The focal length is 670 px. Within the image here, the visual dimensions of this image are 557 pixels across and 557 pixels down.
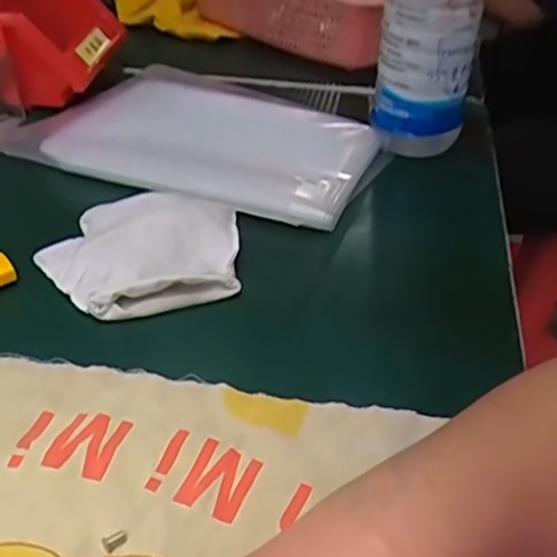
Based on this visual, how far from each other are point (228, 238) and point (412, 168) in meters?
0.178

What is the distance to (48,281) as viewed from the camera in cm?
39.2

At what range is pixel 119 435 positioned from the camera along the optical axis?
0.307 meters

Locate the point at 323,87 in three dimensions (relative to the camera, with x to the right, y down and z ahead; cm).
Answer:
(4.1, -17.4, 61.6)

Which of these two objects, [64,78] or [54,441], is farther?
[64,78]

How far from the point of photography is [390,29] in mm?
494

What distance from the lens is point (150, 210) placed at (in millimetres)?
411

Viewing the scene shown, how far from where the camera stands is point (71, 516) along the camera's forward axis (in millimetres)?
275

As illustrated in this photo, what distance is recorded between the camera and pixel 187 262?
394mm

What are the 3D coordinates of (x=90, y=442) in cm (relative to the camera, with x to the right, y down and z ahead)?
(-8.6, 7.5, 30.1)

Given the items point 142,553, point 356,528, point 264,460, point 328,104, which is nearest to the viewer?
point 356,528

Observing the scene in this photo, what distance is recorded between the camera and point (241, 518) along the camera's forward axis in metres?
0.274

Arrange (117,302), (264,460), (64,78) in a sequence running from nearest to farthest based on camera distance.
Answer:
(264,460)
(117,302)
(64,78)

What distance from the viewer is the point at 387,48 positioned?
50.5 cm

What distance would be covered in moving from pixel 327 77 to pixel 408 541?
52.0cm

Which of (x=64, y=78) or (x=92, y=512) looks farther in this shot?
(x=64, y=78)

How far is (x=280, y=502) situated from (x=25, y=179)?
33.4 centimetres

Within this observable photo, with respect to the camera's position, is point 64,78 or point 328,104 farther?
point 328,104

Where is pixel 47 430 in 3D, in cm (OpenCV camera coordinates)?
(-10.7, 7.0, 30.8)

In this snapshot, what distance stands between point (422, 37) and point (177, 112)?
0.610 feet

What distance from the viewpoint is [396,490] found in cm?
20.2

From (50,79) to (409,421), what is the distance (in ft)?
1.360

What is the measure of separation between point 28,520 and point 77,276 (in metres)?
0.150
